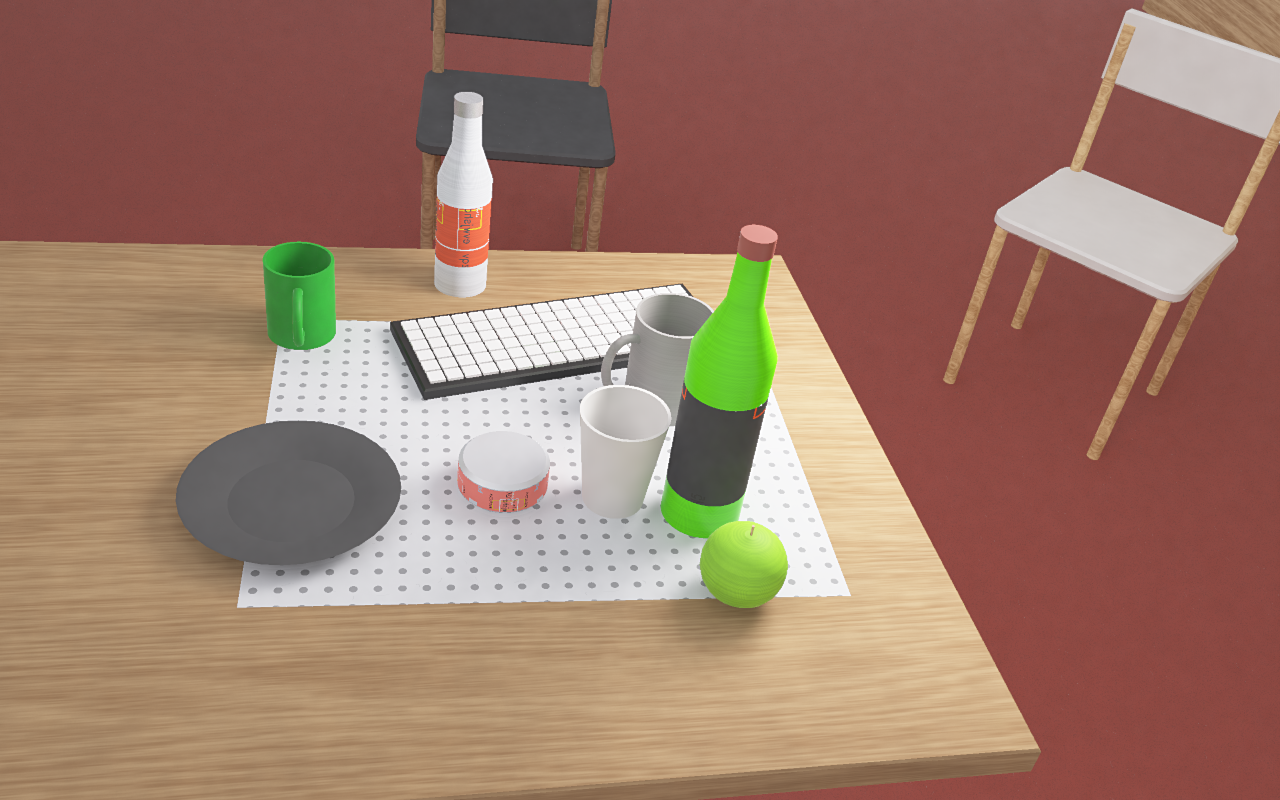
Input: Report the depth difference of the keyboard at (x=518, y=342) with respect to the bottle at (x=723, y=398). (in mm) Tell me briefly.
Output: Something like 280mm.
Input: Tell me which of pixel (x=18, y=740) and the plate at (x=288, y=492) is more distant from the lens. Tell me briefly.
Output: The plate at (x=288, y=492) is the farther one.
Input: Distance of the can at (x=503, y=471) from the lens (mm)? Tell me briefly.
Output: Roughly 1101mm from the viewpoint.
